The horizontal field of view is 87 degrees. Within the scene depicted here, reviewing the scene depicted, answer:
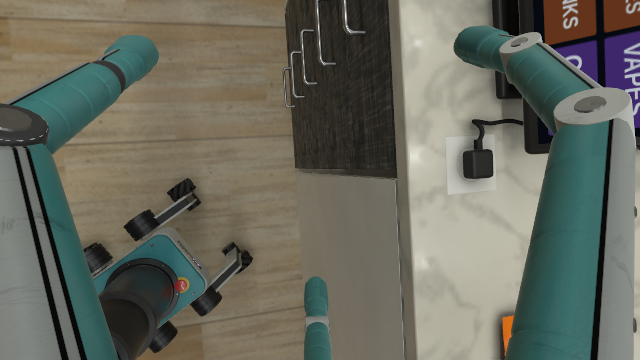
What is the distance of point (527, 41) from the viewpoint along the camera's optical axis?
114mm

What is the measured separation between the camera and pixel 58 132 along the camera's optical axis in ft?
0.273

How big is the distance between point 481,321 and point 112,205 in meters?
1.316

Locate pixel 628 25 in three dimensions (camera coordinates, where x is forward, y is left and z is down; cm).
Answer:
(35.8, -32.9, -16.5)

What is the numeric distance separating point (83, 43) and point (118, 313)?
3.537 feet

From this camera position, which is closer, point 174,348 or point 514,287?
point 514,287

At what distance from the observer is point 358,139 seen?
0.632 m

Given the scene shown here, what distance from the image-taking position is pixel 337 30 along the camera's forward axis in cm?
70.3

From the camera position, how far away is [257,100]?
4.628 ft

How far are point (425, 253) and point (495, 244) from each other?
0.378 feet

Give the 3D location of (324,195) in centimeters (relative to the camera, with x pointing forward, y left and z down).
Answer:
(91.5, -1.2, 4.2)

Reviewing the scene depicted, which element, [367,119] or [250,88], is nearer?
[367,119]

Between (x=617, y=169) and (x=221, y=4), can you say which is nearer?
(x=617, y=169)

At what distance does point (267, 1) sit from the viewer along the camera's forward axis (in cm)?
140.6

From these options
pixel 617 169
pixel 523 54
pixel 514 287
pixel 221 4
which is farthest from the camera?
pixel 221 4

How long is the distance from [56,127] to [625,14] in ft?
1.659

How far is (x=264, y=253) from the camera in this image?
1441 millimetres

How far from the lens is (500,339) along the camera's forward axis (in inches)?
19.77

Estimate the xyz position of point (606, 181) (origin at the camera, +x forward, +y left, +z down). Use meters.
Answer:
(0.061, -0.052, 0.000)

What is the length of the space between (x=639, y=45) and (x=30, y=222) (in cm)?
51.0

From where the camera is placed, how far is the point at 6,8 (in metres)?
1.190

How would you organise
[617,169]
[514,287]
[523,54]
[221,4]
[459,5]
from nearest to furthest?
[617,169], [523,54], [459,5], [514,287], [221,4]

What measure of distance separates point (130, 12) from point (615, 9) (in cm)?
146.7
